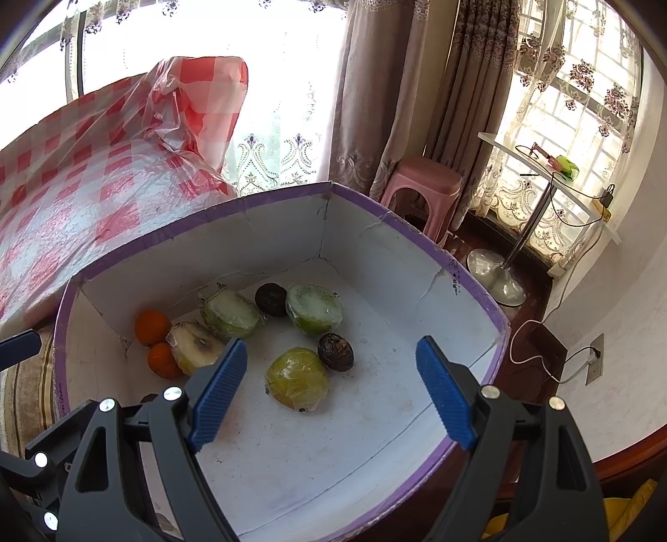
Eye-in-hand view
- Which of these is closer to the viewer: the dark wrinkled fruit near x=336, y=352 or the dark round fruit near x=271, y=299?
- the dark wrinkled fruit
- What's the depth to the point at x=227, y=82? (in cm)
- approx. 30.1 centimetres
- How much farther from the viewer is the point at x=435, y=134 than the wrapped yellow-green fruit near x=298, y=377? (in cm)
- approx. 97.0 centimetres
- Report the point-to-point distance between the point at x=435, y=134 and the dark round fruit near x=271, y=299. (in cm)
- approx. 136.4 centimetres
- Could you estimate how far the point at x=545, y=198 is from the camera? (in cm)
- approx. 83.1 centimetres
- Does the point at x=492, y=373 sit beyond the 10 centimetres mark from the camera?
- yes
